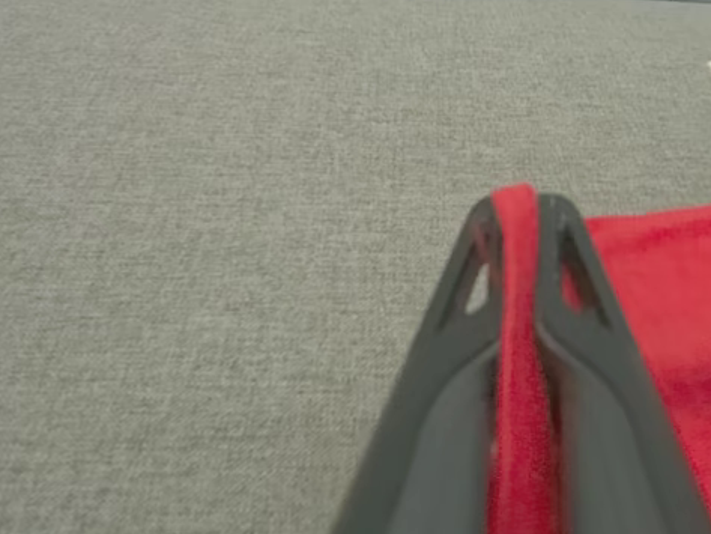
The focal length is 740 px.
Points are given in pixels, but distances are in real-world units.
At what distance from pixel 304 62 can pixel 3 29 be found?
110 mm

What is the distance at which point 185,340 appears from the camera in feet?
0.58

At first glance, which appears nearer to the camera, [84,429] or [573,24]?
[84,429]

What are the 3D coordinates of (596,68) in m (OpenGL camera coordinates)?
(0.087, 0.072, -0.248)

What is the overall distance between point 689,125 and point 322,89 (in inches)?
4.78

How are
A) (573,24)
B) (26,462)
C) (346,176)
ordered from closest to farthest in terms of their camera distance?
(26,462) → (346,176) → (573,24)

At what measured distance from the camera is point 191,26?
27.9 cm

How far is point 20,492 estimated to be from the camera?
0.16 m

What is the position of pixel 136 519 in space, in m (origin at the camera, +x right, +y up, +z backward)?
(-0.039, -0.047, -0.152)

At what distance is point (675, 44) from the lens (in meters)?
0.27

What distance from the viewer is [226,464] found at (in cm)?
15.7

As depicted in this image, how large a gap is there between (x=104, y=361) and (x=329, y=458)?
0.182ft

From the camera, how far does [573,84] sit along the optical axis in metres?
0.24

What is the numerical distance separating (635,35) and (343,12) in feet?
0.38

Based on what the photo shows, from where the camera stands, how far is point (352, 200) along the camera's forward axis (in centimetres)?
20.4

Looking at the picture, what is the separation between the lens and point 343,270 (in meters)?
0.19

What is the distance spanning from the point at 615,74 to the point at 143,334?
0.17m

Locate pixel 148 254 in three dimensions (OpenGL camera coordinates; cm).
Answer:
(-5.0, 0.4, -19.6)

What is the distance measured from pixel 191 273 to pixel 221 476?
2.15 inches

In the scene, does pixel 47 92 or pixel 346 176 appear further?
pixel 47 92

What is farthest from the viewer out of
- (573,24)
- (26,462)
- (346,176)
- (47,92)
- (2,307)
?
(573,24)

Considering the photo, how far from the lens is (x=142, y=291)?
0.617 ft
